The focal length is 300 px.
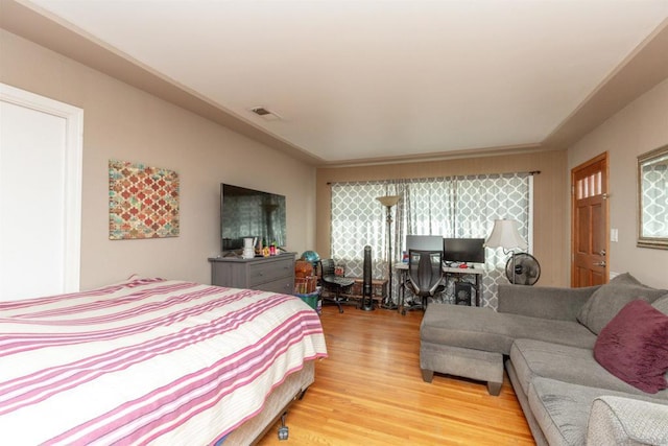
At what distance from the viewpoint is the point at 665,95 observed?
7.43ft

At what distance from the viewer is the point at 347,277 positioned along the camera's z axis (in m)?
5.42

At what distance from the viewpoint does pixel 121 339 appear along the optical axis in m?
1.23

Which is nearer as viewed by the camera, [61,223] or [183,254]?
[61,223]

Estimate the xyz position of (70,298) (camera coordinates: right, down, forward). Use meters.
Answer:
(-1.64, 0.47, 1.89)

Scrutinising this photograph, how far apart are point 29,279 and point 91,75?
4.89 feet

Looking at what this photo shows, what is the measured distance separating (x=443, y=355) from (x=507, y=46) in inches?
90.7

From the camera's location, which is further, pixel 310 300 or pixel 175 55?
pixel 310 300

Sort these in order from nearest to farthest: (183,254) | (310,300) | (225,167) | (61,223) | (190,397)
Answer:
(190,397)
(61,223)
(183,254)
(225,167)
(310,300)

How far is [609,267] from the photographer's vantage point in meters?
3.03

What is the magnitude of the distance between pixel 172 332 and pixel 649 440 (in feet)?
5.61

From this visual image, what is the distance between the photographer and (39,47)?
197 centimetres

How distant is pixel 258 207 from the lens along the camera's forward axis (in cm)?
383

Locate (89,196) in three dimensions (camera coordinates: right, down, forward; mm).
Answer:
(-1783, -190, 2219)

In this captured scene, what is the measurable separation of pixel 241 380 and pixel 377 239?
13.6 ft

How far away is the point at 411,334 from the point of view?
3.69m

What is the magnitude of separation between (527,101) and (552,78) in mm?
451

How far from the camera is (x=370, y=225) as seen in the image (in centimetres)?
539

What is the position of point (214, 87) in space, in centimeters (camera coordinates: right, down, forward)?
(-103, -117, 264)

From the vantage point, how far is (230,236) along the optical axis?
3344 mm

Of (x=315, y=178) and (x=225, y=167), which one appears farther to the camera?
(x=315, y=178)

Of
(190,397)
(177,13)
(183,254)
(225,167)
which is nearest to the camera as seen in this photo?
(190,397)

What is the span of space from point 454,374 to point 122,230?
2910 millimetres
